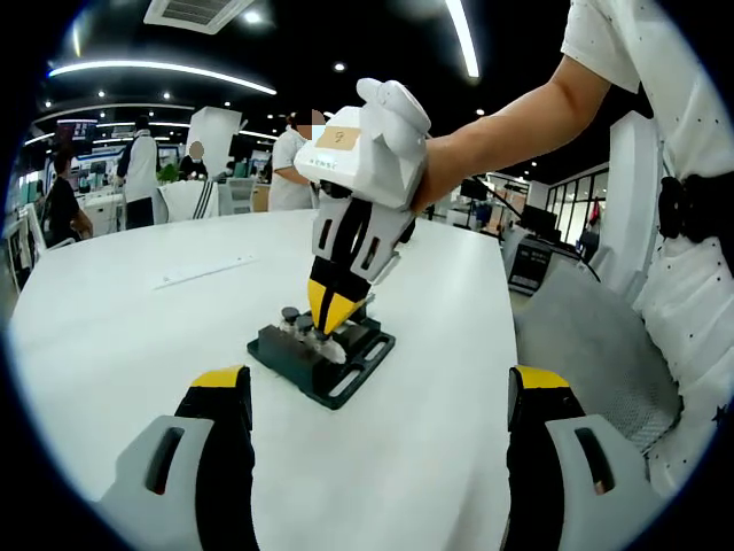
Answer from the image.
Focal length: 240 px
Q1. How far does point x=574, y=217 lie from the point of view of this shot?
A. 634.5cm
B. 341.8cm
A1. B. 341.8cm

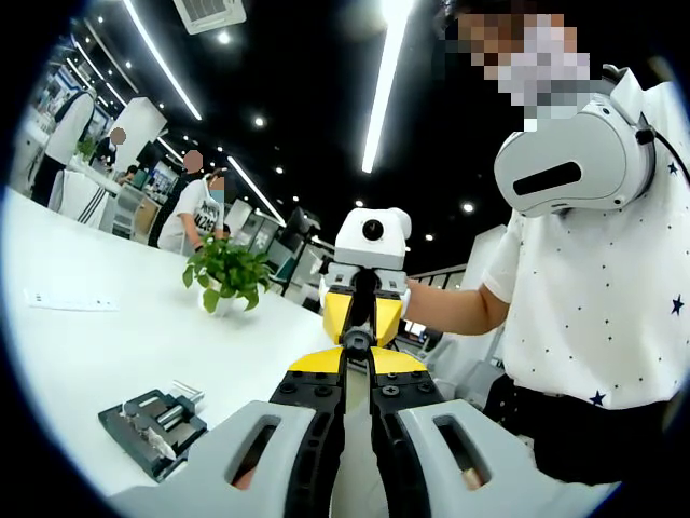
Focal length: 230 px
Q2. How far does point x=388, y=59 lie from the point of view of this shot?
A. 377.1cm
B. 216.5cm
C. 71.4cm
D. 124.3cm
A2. D. 124.3cm

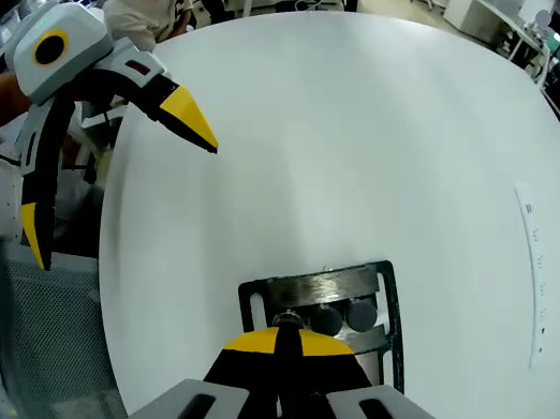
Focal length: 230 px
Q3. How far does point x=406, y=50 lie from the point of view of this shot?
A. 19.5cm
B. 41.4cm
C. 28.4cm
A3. C. 28.4cm

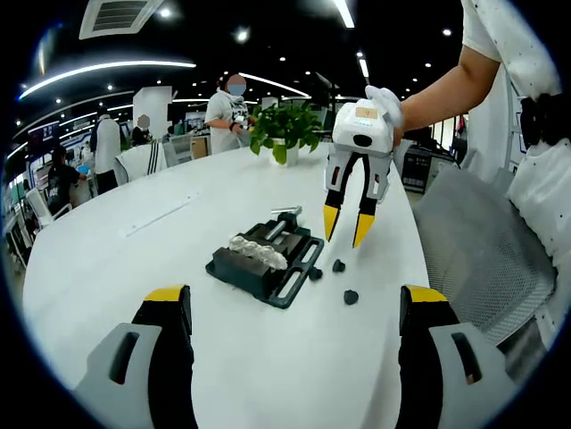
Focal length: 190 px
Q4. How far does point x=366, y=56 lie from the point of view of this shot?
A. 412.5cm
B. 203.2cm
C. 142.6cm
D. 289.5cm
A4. D. 289.5cm

